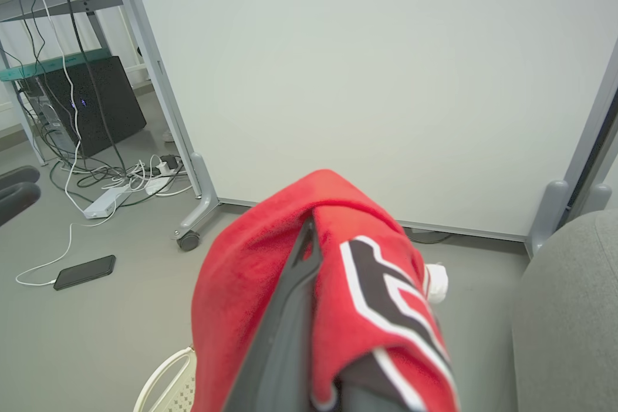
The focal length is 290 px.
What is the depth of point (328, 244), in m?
0.072
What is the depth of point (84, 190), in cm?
126.9
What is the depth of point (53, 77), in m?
1.306
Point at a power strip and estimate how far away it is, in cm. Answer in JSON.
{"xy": [115, 195], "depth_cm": 114.9}
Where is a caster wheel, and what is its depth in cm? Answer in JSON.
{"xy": [188, 241], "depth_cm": 85.8}
